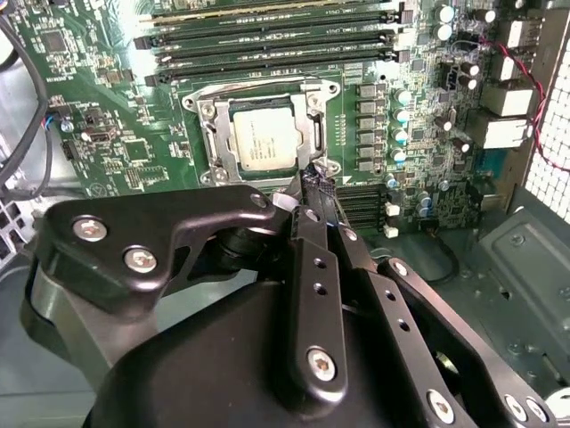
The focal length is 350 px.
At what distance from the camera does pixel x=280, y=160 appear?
About 24.5 centimetres
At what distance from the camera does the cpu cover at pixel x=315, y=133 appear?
About 23.7 centimetres
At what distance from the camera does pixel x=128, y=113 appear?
About 23.6 centimetres
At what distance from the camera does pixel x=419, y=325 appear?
About 10.6 centimetres
